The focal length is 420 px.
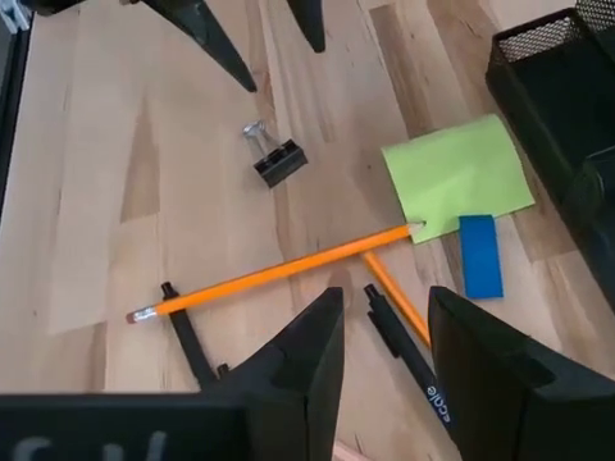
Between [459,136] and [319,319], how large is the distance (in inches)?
7.85

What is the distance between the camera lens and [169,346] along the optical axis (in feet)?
0.87

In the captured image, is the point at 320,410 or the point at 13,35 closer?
the point at 320,410

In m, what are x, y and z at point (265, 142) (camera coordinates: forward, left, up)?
(0.305, 0.029, 0.063)

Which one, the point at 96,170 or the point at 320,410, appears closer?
the point at 320,410

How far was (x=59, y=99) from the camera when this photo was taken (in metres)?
0.38

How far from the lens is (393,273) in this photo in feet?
0.79

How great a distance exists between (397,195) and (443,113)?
7.5cm

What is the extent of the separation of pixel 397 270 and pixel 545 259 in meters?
0.08

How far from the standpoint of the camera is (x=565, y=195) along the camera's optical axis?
21.2 cm

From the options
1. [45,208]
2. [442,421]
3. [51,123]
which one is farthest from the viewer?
[51,123]

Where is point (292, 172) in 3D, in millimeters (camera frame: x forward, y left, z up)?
(288, 9, 40)

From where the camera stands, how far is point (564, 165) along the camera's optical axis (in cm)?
20.2

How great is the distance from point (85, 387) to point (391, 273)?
20.1 centimetres

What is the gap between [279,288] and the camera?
0.26 metres

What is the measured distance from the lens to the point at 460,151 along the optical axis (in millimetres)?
242

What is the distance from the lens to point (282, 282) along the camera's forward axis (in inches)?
10.23
